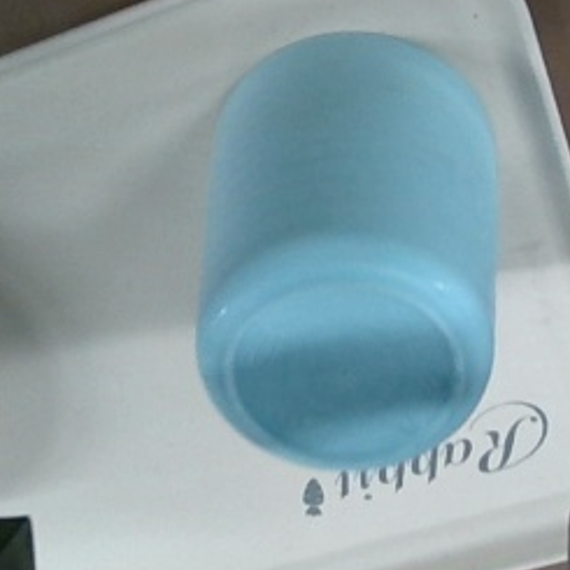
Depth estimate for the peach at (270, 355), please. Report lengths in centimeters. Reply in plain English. No peach in view, so I can't say.
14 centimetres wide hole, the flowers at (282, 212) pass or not I don't see any flowers in this image.
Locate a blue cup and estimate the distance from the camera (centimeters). (354, 278), 15.9 centimetres
